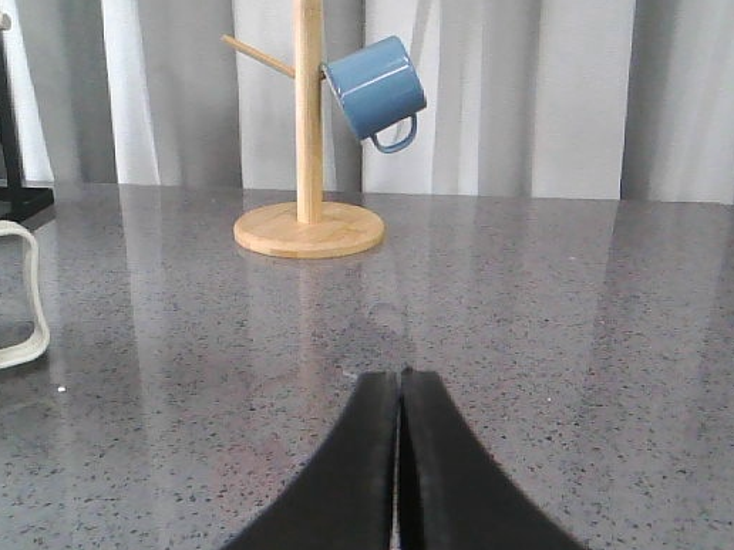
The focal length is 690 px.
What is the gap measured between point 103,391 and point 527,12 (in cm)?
51.5

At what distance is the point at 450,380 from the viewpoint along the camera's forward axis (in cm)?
37.2

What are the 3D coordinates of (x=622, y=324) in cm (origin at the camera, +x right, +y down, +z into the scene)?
(16.0, 3.1, 43.2)

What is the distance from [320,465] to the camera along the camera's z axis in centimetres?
8.5

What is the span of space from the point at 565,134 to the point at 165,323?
444 millimetres

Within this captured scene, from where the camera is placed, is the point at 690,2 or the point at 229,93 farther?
the point at 229,93

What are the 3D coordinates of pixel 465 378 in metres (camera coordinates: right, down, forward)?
(0.053, 0.056, 0.374)

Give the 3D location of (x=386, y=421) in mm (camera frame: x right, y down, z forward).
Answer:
(3, 20, 95)

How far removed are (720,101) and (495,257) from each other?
30.6cm

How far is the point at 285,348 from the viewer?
0.405 meters

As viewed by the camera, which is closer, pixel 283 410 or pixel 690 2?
pixel 283 410

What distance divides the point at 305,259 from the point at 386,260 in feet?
0.203

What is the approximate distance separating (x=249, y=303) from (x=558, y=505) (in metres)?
0.248

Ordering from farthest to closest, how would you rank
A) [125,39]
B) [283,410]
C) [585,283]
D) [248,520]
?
[125,39] → [585,283] → [283,410] → [248,520]

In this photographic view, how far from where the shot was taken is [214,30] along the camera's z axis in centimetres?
71.8

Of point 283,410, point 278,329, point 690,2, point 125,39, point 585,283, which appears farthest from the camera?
point 125,39

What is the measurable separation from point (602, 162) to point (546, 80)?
0.102m

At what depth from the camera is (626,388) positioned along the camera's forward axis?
1.190 ft

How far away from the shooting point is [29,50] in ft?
2.293

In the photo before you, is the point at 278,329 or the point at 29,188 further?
the point at 29,188

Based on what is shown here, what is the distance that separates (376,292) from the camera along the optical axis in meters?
0.478

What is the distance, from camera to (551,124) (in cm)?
68.8

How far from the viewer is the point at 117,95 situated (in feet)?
2.349
